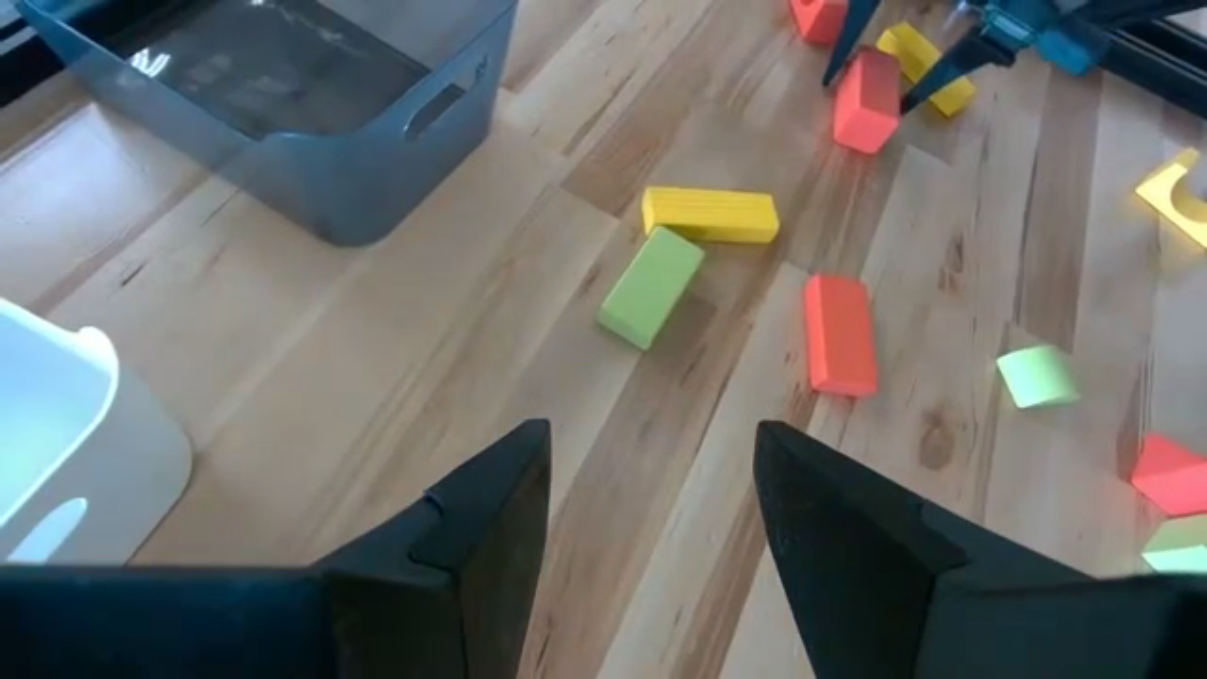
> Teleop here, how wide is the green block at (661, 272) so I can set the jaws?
Roughly 2.8cm
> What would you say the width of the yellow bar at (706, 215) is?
Roughly 2.7cm
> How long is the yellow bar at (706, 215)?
Roughly 7.3cm
